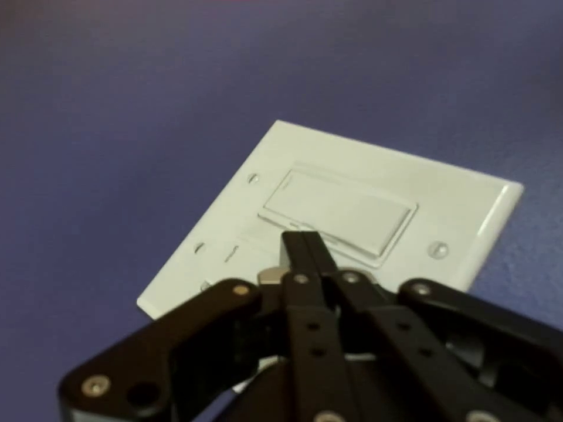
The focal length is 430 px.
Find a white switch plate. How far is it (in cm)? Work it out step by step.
Pixel: (456, 193)
Endpoints: (198, 221), (522, 192)
Span in pixels = √((522 - 198)² + (221 - 192)²) = 325 px
Real span ≈ 14.2 cm
Depth = focal length · real span / span in pixels = 430 · 14.2 / 325 = 18.8 cm
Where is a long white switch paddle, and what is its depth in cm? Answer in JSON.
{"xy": [339, 211], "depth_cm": 19.4}
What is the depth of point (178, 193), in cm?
24.9
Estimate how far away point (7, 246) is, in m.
0.293
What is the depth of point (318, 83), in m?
0.249
